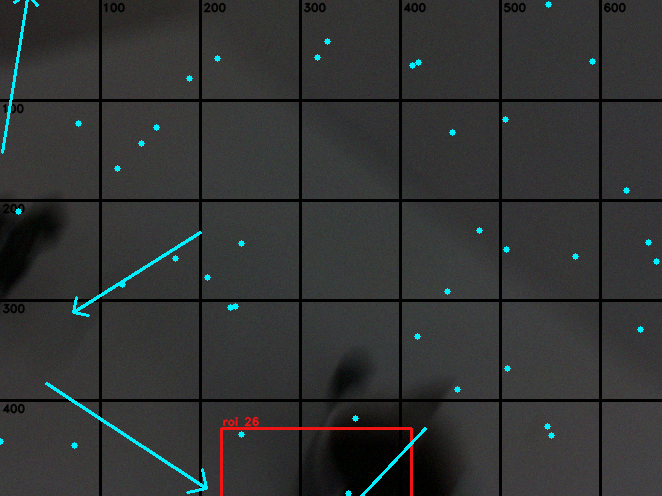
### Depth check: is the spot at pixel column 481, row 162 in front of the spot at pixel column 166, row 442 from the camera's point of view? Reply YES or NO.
NO

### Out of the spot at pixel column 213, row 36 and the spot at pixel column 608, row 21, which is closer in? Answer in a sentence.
The spot at pixel column 608, row 21 sits closer.

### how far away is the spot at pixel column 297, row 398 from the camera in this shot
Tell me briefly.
Looks like 436 millimeters.

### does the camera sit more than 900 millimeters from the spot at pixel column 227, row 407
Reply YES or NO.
NO

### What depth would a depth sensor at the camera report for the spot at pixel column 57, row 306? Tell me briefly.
457 millimeters or so.

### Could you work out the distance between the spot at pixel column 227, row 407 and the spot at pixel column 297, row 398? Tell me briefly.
Looks like 48 millimeters.

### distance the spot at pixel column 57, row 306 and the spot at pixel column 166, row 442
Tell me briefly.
Estimated: 137 millimeters.

